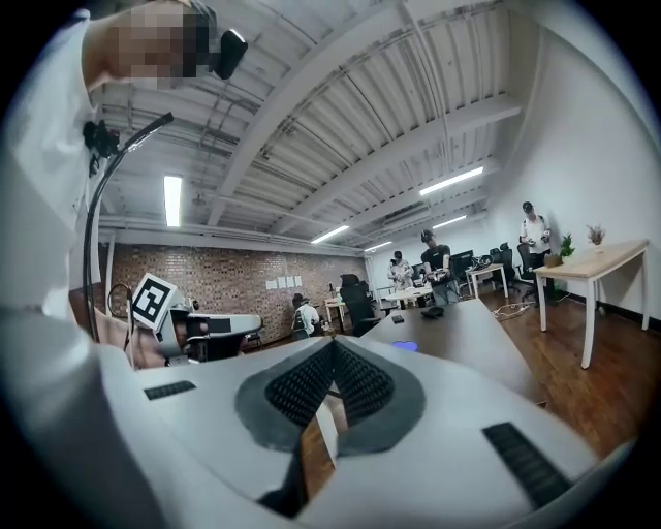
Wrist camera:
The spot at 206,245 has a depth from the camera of 292.3 centimeters.
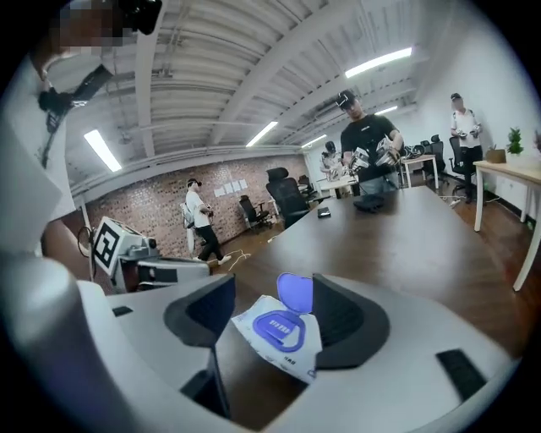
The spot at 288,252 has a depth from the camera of 48.9 centimeters.
